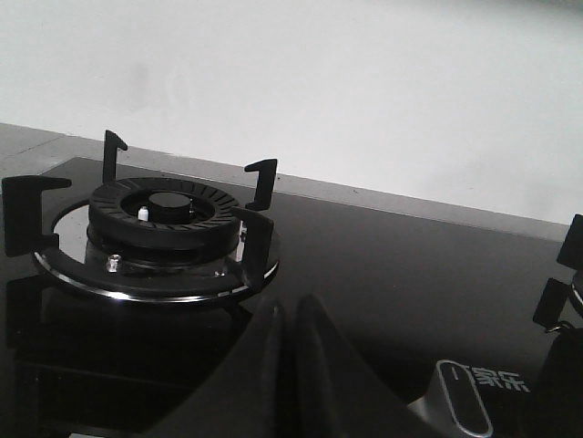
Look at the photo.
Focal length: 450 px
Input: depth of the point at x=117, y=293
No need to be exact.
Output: It's roughly 27 centimeters from the lens.
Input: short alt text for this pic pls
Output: Black gas stove against a pale wall
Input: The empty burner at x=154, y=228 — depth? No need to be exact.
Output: Estimated at 29 centimeters.
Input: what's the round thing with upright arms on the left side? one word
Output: Burner
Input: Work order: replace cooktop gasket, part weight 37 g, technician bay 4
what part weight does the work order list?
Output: The work order lists a part weight of 37 g.
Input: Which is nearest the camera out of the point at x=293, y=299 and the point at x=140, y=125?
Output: The point at x=293, y=299 is the nearer one.
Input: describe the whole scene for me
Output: A black gas stove with a glossy top sits against a plain, pale wall. There's a burner with pan supports on the left and part of another at the right edge, both with nothing on them. A silver control knob is at the lower right beside some Chinese characters, and a dark blurry shape rises from the bottom centre.
